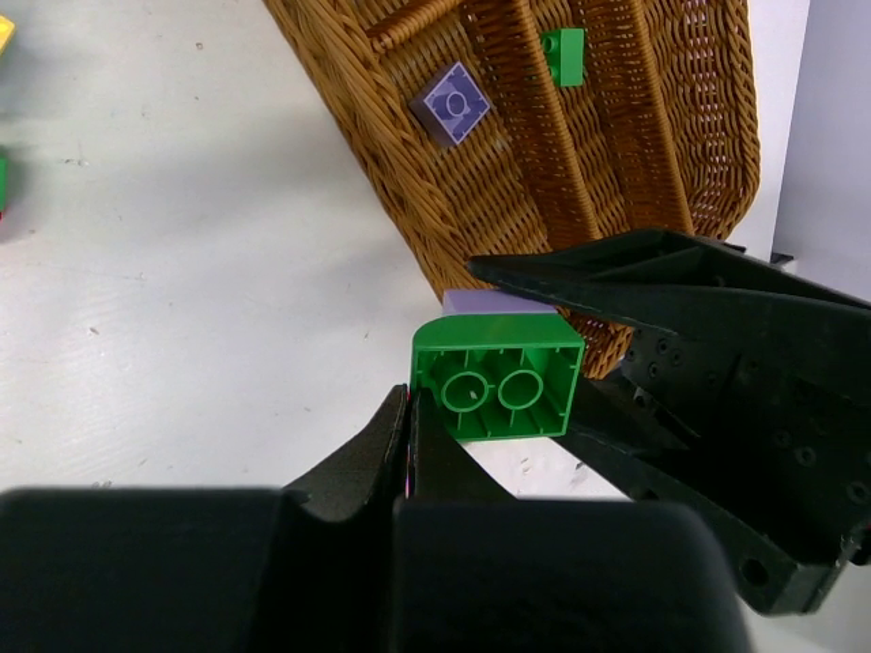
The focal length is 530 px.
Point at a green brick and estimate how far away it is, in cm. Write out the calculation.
Location: (498, 374)
Edge pixels: (410, 379), (577, 375)
Apparent size = sqrt((577 - 410)**2 + (379 - 375)**2) = 167 px
Actual size ~ 4.6 cm
Depth = focal length * actual size / apparent size = 530 * 4.6 / 167 = 14.6 cm
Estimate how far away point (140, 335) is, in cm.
26.4
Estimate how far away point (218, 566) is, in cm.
3.2
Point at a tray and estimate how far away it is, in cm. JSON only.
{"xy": [408, 177], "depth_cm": 25.7}
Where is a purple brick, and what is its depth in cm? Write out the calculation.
Location: (453, 104)
Edge pixels: (425, 126), (477, 87)
Apparent size = sqrt((477 - 425)**2 + (126 - 87)**2) = 65 px
Actual size ~ 3.7 cm
Depth = focal length * actual size / apparent size = 530 * 3.7 / 65 = 30.2 cm
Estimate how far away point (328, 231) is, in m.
0.31
